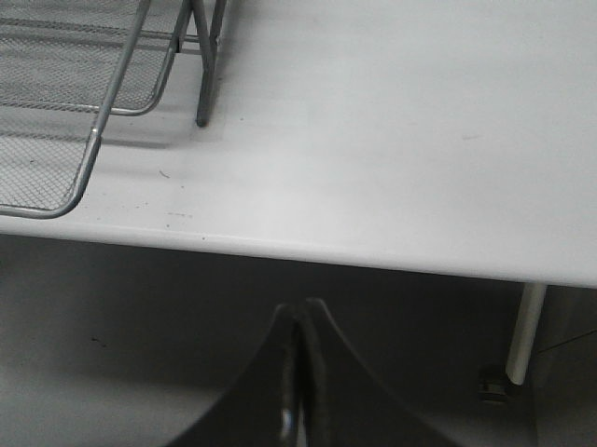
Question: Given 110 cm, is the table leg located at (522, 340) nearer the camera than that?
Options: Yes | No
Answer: Yes

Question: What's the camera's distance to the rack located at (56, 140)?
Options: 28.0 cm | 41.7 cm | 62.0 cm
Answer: 41.7 cm

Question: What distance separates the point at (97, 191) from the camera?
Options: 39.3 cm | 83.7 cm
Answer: 39.3 cm

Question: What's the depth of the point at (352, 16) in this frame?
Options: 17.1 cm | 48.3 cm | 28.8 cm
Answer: 48.3 cm

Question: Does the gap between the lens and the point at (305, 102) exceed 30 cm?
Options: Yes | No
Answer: Yes

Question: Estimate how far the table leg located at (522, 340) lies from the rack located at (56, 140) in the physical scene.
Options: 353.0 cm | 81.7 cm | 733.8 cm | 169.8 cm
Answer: 81.7 cm

